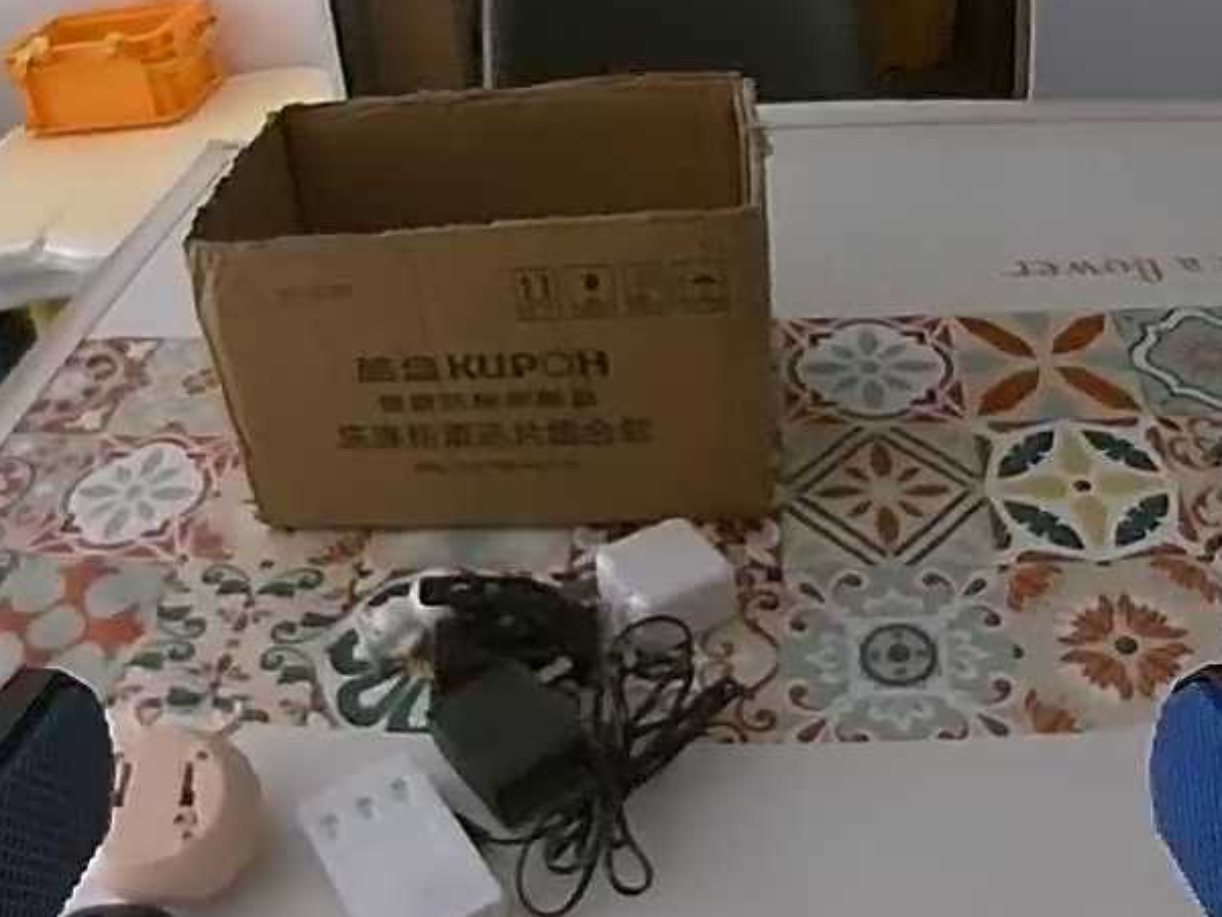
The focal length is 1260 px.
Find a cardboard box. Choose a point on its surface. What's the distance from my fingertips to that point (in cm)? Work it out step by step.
Where the fingertips would meet: at (643, 666), depth ≈ 12.9 cm
Cardboard box: at (471, 308), depth ≈ 47.2 cm
Ahead = object depth − fingertip depth = 47.2 − 12.9 = 34.3 cm
Right of the fingertips ≈ -6.2 cm
Down from the fingertips ≈ -4.1 cm
Straight-line distance = √(ahead² + right² + down²) = √(34.3² + (-6.2)² + (-4.1)²) = 35.1 cm
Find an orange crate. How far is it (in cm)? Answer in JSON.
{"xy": [131, 60], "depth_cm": 166.1}
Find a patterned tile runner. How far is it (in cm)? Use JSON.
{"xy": [1025, 520], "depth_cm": 51.7}
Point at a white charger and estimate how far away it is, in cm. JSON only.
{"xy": [414, 889], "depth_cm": 37.2}
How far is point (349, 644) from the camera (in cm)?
49.1
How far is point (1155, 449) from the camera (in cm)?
54.8
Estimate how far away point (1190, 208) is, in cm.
74.1
